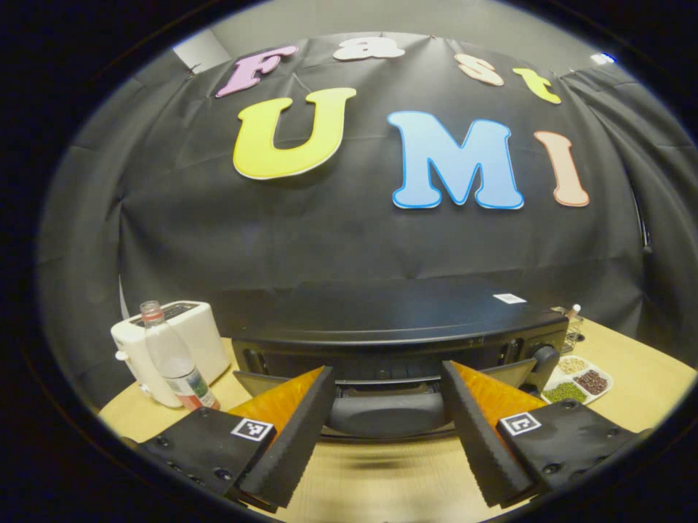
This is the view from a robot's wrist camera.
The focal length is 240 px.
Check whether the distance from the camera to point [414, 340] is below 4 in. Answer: no
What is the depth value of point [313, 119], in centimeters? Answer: It's roughly 52.6 cm from the lens.
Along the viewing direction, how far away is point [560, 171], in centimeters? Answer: The camera is 44.5 cm from point [560, 171].
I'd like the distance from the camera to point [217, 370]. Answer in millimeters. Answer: It's roughly 388 mm from the lens.
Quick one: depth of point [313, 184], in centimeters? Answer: The depth is 53.1 cm.
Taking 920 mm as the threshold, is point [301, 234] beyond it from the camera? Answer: no
